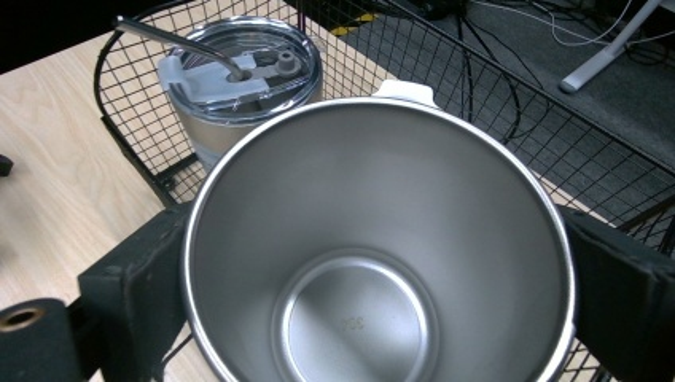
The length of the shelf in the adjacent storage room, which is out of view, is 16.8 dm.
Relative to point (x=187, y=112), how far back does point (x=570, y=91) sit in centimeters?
123.3 centimetres

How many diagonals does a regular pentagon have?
A regular pentagon has five diagonals.

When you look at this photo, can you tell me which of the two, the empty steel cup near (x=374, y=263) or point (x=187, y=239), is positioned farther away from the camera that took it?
The empty steel cup near (x=374, y=263)

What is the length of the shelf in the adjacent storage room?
The length of the shelf in the adjacent storage room is 16.8 dm.

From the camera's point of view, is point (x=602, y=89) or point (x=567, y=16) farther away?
Point (x=567, y=16)

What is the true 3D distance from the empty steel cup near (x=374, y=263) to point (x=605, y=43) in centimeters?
205.4 centimetres

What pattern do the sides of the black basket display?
The sides of the basket display a grid pattern formed by thin crossing wires.

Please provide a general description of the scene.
An open metal container with a bare interior is held between dark gripper fingers in the foreground. Behind it, a tumbler with a clear lid and a metal straw stands in a black wire basket on a light wooden surface. A dark carpeted floor with several cables is visible in the background.

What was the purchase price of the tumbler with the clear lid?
The purchase price of the tumbler cannot be determined from the photo.

